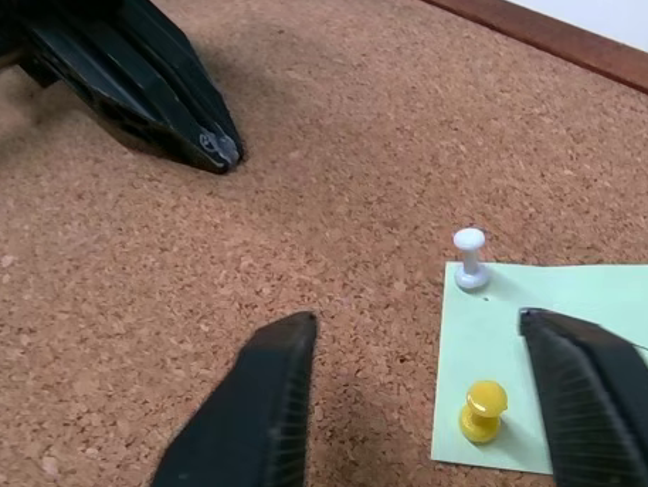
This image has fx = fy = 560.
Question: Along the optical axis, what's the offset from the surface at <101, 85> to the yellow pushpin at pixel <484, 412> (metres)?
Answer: -0.07

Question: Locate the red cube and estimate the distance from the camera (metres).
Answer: red cube not found

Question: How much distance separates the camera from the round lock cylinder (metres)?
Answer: round lock cylinder not found

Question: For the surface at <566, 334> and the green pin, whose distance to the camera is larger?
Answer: not in this picture

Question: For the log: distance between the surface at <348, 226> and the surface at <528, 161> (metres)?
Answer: 0.05

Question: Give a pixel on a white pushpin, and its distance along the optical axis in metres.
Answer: <472, 260>, 0.12 m

